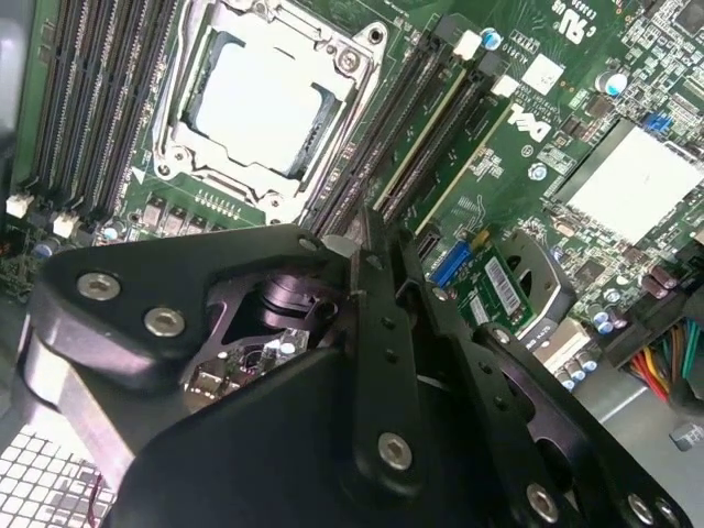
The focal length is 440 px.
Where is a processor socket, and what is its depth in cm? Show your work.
Location: (265, 99)
Edge pixels: (169, 81), (351, 130)
Size in pixels = √((351 − 169)² + (130 − 81)²) = 188 px
Real size ≈ 7.7 cm
Depth = focal length × real size / size in pixels = 440 × 7.7 / 188 = 18.0 cm
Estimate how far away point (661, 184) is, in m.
0.19
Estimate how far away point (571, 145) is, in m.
0.19
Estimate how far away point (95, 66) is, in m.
0.17
